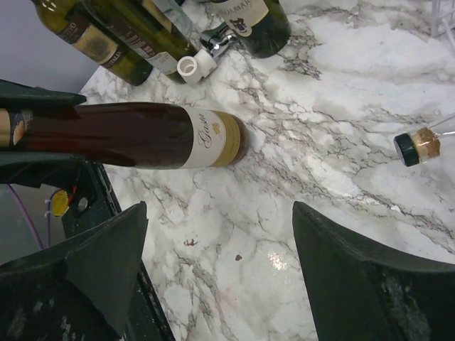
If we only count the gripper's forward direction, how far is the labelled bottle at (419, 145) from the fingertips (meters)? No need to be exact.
Roughly 0.08 meters ahead of the tips.
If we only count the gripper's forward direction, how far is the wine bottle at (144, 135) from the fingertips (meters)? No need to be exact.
Roughly 0.12 meters ahead of the tips.
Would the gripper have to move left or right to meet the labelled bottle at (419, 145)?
Right, judging by the image.
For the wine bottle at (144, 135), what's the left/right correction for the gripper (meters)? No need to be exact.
Just about 0.07 meters left.
